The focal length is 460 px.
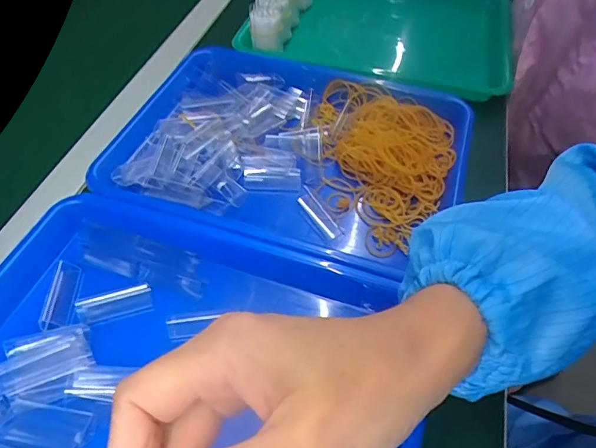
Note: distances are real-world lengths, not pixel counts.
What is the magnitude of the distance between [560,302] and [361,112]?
0.338m

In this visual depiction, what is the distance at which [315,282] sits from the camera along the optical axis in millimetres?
365

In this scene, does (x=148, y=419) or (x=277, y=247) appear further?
(x=277, y=247)

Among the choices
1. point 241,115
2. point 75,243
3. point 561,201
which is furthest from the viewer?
point 241,115

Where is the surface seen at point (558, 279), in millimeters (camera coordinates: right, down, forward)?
(113, 24, 199)

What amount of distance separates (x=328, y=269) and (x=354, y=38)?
883mm

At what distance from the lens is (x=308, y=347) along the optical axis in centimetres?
16.1

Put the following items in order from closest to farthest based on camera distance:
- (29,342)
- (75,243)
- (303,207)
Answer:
1. (29,342)
2. (75,243)
3. (303,207)

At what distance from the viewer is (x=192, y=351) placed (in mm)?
160

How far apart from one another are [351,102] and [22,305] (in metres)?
0.373

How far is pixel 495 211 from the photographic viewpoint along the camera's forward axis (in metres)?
0.235

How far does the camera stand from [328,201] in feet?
1.388

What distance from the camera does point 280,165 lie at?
44.2 centimetres

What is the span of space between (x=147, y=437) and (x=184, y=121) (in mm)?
355

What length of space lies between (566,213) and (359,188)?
0.699 ft

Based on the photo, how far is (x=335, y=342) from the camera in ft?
0.545

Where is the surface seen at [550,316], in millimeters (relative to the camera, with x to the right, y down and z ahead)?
(112, 41, 202)

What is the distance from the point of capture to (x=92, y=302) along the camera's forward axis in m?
0.350

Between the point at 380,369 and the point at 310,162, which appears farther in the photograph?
the point at 310,162

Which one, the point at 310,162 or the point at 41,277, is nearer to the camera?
the point at 41,277

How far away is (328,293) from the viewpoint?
0.366 metres

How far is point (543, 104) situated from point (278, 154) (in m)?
0.314

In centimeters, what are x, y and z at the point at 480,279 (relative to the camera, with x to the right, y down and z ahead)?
(7.9, 2.4, 19.8)
